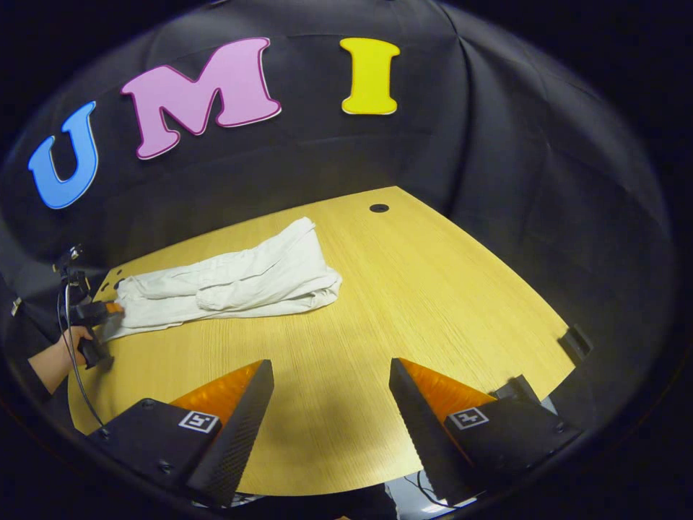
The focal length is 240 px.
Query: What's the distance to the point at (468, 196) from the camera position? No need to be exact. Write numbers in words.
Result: Seventy centimetres
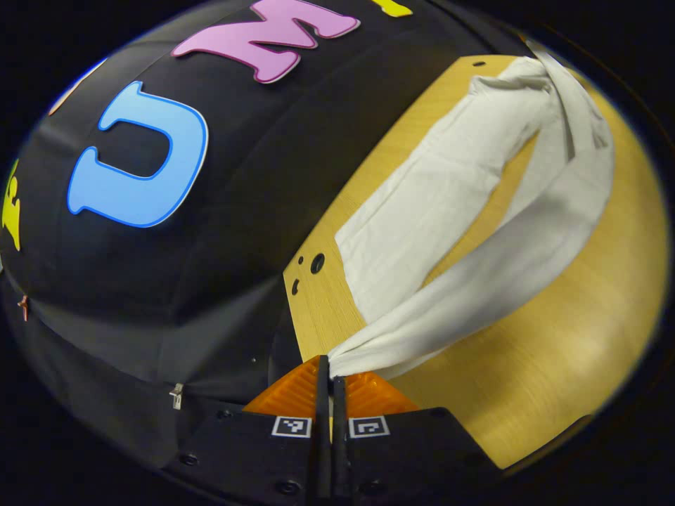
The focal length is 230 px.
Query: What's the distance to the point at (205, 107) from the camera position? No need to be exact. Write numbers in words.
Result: Twenty-eight centimetres
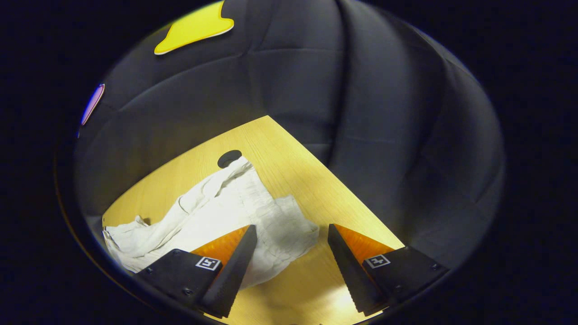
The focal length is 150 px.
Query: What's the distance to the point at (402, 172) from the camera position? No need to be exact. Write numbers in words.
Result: Thirty centimetres
